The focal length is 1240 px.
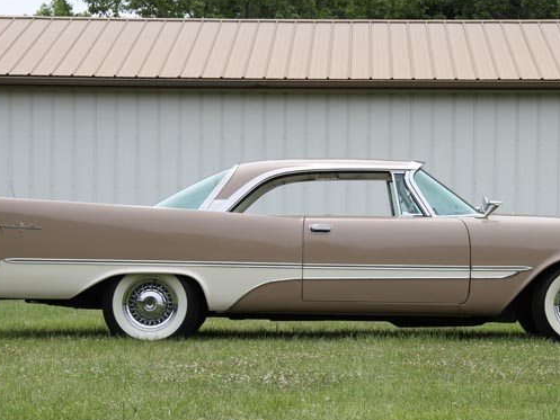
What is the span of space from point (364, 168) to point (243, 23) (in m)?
10.2

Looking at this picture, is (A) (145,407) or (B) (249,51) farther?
(B) (249,51)

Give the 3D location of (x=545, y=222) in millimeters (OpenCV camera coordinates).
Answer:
(2113, 98, 9790)

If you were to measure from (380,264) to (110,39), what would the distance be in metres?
10.1

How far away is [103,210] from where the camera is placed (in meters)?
9.69

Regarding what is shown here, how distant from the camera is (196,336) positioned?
32.8 feet

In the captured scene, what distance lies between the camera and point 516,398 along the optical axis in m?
6.67

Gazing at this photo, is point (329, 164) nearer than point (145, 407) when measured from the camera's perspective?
No

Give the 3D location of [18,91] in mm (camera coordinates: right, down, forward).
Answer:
(-3580, -1620, 17207)

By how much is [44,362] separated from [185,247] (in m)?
1.85

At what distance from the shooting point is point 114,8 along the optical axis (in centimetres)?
4138

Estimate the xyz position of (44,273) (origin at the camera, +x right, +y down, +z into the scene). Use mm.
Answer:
(-1802, 484, 9581)

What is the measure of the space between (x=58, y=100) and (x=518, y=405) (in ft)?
38.8

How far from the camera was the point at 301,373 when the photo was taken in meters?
7.52

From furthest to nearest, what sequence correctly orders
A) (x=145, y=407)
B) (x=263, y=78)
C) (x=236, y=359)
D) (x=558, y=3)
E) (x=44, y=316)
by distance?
(x=558, y=3) > (x=263, y=78) > (x=44, y=316) > (x=236, y=359) > (x=145, y=407)

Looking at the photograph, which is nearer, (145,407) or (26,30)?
(145,407)

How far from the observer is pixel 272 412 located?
243 inches

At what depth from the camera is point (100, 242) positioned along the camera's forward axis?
9607 millimetres

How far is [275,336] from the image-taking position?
10.3 meters

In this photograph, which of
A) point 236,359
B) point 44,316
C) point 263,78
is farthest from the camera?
point 263,78

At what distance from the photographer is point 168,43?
18.5 metres

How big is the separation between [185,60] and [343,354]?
9.72 metres

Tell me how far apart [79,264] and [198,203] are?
3.43ft
